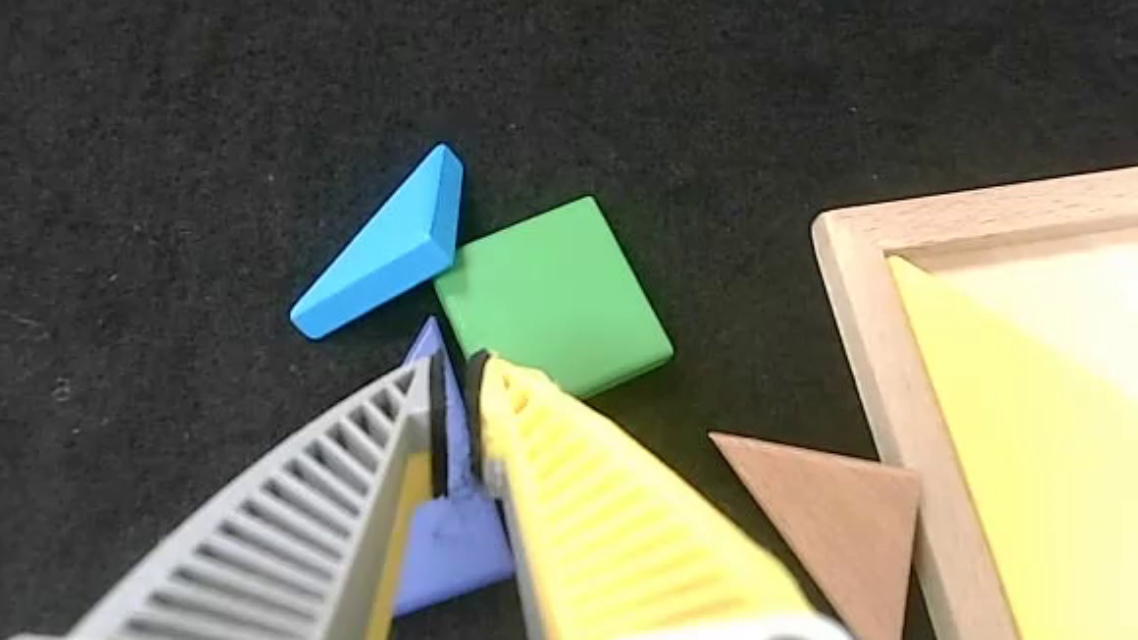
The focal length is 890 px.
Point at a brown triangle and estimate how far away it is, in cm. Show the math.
Location: (825, 519)
Edge pixels: (799, 560), (917, 475)
Span in pixels = √((917 − 799)² + (560 − 475)²) = 145 px
Actual span ≈ 2.6 cm
Distance from the camera = focal length × actual span ÷ span in pixels = 890 × 2.6 ÷ 145 = 16.0 cm
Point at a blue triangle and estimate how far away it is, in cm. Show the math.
Location: (381, 250)
Edge pixels: (331, 333), (462, 184)
Span in pixels = √((462 − 331)² + (333 − 184)²) = 198 px
Actual span ≈ 3.9 cm
Distance from the camera = focal length × actual span ÷ span in pixels = 890 × 3.9 ÷ 198 = 17.5 cm
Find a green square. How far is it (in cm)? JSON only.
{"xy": [556, 299], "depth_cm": 16.7}
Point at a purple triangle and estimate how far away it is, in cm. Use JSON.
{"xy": [448, 544], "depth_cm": 14.9}
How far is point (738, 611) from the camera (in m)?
0.08
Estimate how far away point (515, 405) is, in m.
0.12
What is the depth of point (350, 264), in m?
0.17
